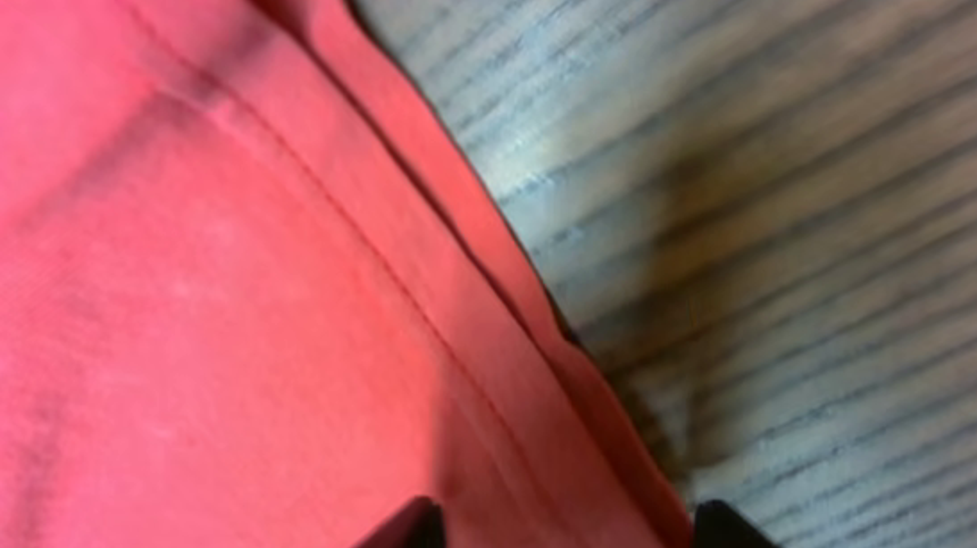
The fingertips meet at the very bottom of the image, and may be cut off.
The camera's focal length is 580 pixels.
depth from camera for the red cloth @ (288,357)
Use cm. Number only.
10.6

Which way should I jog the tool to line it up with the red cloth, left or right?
left

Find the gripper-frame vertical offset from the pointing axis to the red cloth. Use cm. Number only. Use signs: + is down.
-2.0

